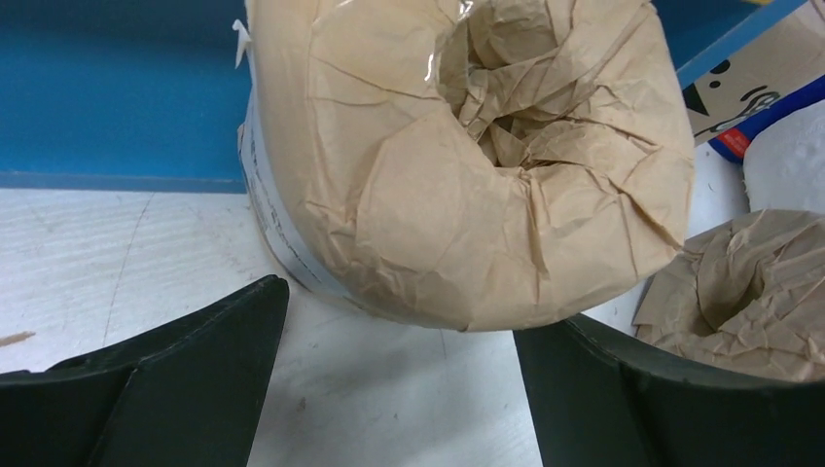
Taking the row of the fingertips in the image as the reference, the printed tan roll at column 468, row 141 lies above it.
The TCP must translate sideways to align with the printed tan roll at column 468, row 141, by 0.6 inches to the right.
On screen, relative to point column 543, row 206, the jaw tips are lower.
